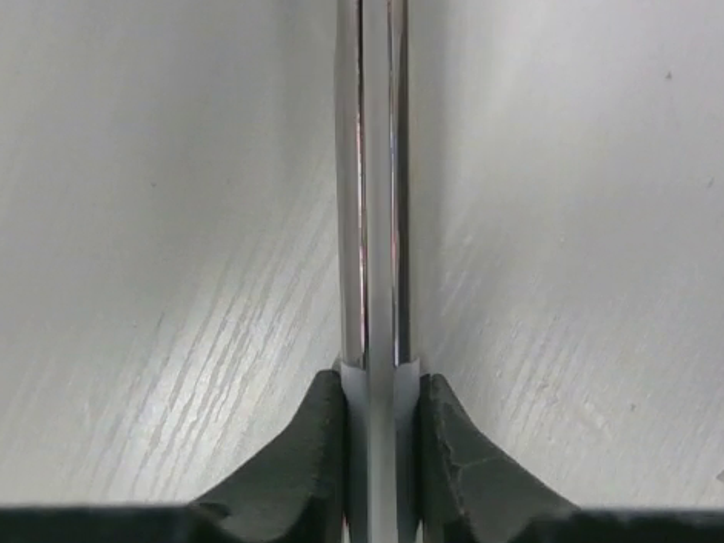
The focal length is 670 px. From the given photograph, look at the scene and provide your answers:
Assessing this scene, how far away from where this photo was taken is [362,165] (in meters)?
0.151

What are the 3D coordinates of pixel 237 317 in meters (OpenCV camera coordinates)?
(-0.028, 0.011, 0.154)

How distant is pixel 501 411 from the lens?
15.1cm

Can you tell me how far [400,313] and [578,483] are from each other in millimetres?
58

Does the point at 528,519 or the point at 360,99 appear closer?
the point at 528,519

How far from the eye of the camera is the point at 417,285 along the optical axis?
0.151m

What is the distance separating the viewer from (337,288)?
15.2 centimetres

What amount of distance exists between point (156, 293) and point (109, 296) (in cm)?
1.1

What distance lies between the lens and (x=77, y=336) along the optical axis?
0.158 meters

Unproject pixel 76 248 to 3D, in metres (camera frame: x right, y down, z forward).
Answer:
(-0.066, -0.005, 0.157)

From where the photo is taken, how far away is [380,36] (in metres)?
0.149

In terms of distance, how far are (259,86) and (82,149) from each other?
0.141 feet

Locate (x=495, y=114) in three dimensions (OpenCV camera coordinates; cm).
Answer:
(3.0, -3.4, 14.7)

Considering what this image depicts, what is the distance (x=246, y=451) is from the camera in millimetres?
156

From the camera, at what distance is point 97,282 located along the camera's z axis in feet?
0.514

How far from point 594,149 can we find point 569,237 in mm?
20

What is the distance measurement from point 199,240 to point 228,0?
5.3 centimetres

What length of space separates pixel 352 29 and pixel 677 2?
7.0 centimetres

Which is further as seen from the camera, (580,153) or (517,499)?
(580,153)

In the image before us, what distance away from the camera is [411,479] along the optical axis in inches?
5.64

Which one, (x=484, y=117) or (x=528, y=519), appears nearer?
(x=528, y=519)
